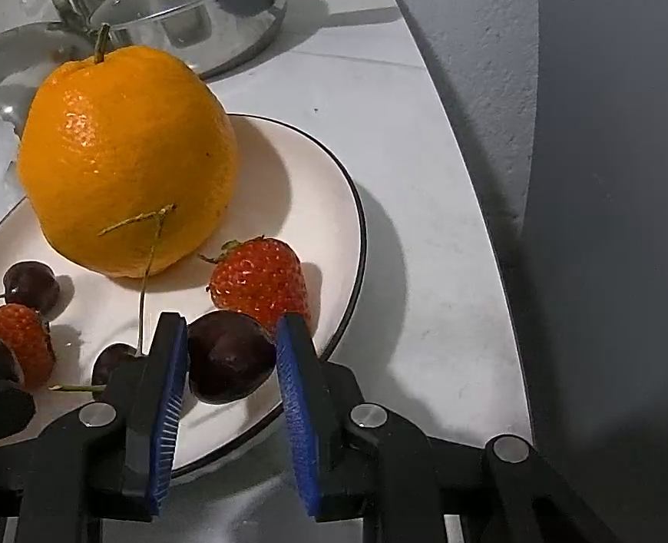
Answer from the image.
> Give me the range from the camera to the spot at x=383, y=43. Tell me briefly.
About 31 centimetres from the camera.
> Judging from the image, how far is the spot at x=207, y=252 from the spot at x=173, y=401? Tell me briefly.
Approximately 11 centimetres.
> depth from camera for the spot at x=226, y=138
Answer in a sentence.
The spot at x=226, y=138 sits about 17 centimetres away.
> Which object, the spot at x=173, y=401 or the spot at x=127, y=350, has more distance to the camera? Tell me briefly.
Looks like the spot at x=127, y=350.
> Which would the camera see as farther away: the spot at x=580, y=181 or the spot at x=207, y=252? Answer in a sentence.
I think the spot at x=580, y=181.
> How far are the spot at x=127, y=350 and the spot at x=580, y=181 from each other? Tell me briefly.
roughly 42 centimetres
> How far would I have to move to get from the spot at x=246, y=211 to the spot at x=383, y=43 in a straight line? Tell me briefly.
Looks like 19 centimetres.
> Compute the depth of the spot at x=246, y=211 in camera coordinates. Tell me briefly.
Close to 21 centimetres.
